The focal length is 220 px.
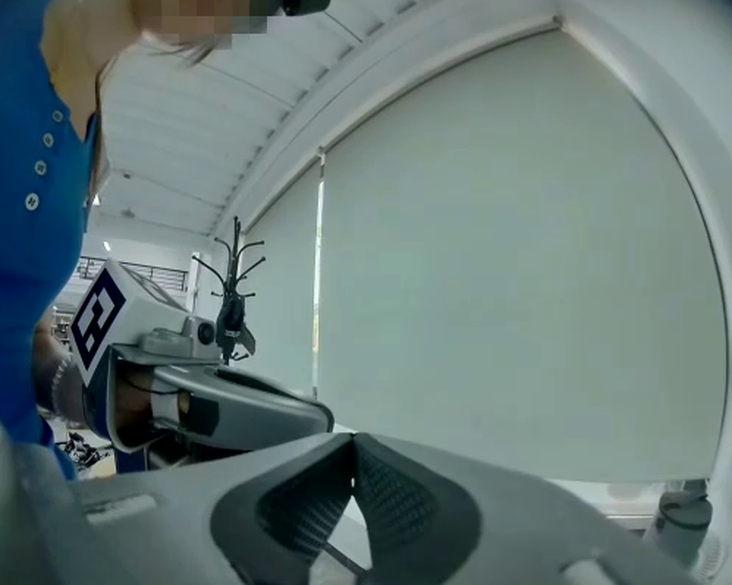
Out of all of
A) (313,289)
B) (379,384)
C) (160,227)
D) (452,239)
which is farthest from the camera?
(160,227)

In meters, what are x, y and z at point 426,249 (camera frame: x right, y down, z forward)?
(0.261, -0.187, 0.953)

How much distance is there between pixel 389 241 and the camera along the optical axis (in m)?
1.099

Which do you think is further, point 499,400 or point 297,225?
point 297,225

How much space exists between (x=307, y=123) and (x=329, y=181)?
56.8 cm

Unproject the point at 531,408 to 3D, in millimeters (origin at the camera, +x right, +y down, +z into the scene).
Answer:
(542, 356, 565)

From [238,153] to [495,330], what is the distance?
8.905ft

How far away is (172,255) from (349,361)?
7.500 metres

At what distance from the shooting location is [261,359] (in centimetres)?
184.5

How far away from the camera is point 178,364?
4.81 inches

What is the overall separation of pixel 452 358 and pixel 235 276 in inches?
44.84

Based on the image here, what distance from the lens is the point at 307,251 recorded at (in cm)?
159.0

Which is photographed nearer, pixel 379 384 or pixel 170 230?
pixel 379 384

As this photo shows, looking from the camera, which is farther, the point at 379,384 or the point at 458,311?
the point at 379,384

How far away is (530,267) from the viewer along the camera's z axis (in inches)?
26.35

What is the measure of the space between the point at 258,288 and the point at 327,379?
4.490ft

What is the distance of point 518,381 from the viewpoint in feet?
2.021

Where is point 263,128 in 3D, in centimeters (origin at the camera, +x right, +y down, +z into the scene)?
(-93.8, -158.9, 176.0)

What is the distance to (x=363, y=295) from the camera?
1.146 metres

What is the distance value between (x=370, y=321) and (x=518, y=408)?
727mm

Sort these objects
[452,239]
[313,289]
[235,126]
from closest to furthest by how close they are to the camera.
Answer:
[452,239] → [313,289] → [235,126]

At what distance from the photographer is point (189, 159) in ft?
6.055

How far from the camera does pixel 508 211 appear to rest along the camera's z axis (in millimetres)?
747
